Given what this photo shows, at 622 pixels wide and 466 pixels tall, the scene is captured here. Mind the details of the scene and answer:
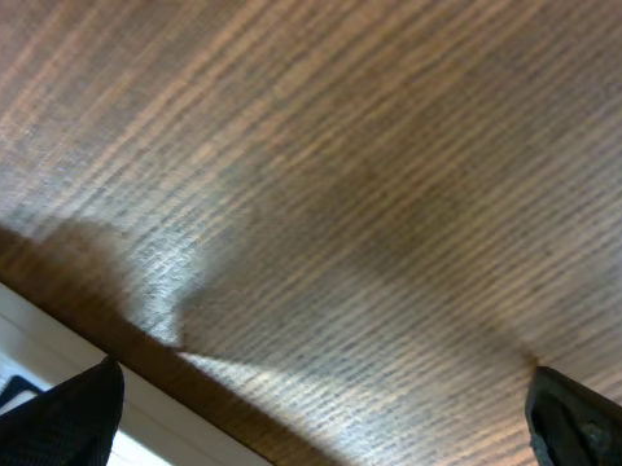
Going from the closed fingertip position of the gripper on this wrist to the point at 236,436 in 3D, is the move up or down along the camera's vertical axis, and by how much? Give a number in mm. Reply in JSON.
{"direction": "down", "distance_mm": 20}

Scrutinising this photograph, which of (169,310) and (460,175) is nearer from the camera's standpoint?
(460,175)

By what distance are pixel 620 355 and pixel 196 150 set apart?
10.3cm

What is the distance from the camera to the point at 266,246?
0.317 feet

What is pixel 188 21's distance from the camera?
0.087m

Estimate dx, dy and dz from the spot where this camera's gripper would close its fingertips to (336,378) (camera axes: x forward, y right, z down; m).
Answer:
(0.008, 0.003, 0.001)

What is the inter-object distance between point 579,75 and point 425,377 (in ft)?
0.233

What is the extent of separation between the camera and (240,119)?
90 mm

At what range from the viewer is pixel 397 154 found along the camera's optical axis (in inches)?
3.37

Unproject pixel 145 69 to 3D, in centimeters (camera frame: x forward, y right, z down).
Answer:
(9.1, -3.5, -3.5)

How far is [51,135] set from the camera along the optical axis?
3.89 inches

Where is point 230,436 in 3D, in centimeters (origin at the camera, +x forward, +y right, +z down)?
(11.3, -2.2, 5.5)

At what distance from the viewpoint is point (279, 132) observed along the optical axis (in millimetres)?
89

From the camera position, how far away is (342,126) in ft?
0.283

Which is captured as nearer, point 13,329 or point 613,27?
point 613,27

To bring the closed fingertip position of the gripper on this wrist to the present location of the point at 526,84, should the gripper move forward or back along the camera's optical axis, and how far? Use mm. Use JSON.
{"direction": "back", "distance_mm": 17}

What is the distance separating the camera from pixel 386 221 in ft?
0.295

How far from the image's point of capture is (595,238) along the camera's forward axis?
0.272 feet

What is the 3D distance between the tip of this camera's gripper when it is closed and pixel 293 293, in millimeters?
22

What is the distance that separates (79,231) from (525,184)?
10.3 cm

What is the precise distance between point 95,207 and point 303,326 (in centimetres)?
5.8

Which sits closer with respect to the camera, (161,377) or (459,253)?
(459,253)

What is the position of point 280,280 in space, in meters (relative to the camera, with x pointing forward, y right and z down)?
(0.098, -0.007, 0.011)

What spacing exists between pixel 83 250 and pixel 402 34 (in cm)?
8.9

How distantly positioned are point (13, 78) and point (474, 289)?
114mm
